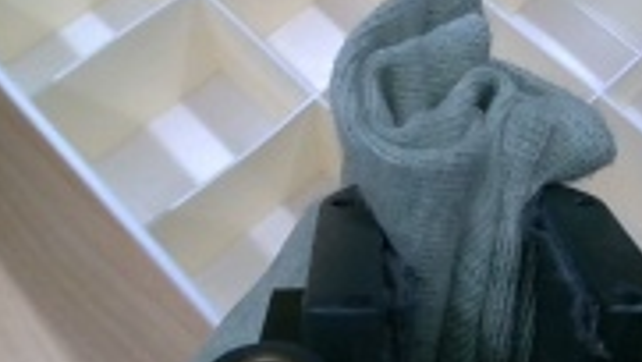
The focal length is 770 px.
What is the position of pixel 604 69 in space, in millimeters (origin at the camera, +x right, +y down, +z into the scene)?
(107, -42, 282)

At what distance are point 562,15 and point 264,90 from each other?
0.395 ft

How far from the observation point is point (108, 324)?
25.6 cm

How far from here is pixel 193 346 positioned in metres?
0.251

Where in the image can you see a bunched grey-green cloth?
(462, 168)

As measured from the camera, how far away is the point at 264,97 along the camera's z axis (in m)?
0.272

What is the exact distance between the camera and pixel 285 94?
253 millimetres

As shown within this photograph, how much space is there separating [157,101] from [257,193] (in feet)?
0.187

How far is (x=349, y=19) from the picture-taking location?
29.8 centimetres

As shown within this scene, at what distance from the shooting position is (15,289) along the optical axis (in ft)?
0.863

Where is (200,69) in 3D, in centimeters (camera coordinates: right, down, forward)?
(-4.2, -4.0, 28.2)

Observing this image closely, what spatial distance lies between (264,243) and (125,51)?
0.076 meters

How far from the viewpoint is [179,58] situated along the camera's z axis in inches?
10.62

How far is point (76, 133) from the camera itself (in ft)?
0.848
